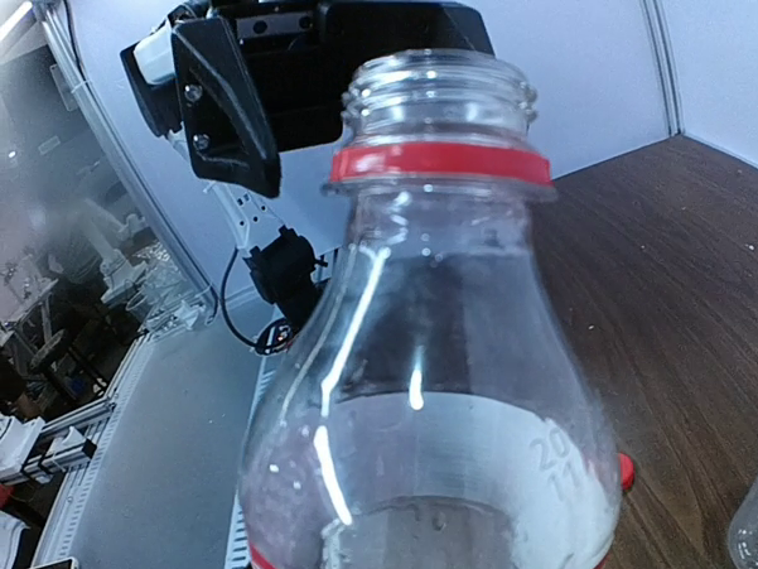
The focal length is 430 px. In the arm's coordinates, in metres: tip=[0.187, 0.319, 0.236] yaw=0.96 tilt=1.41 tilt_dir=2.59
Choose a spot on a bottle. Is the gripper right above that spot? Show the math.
Bottle: pixel (430, 454)
Going straight down, the gripper lands at: (416, 529)
Error right in the picture ≈ 0.019 m
Error up in the picture ≈ -0.011 m, after correcting for the viewing angle (in raw pixels, the point is above the landing spot)
Picture right, in the arm's axes = (cos(yaw), sin(yaw)) = (cos(0.96), sin(0.96)) = (0.574, 0.819)
Picture up, in the arm's axes = (-sin(yaw), cos(yaw)) = (-0.819, 0.574)
Move = error right × picture right + error up × picture up = 0.019 × (0.574, 0.819) + (-0.011) × (-0.819, 0.574) = (0.020, 0.009) m
Goal = tip + move = (0.187, 0.319) + (0.020, 0.009) = (0.207, 0.328) m
Length of the move = √(0.020² + 0.009²) = 0.022 m
Lined up (within 0.02 m)? 0.022 ≥ 0.02, so no
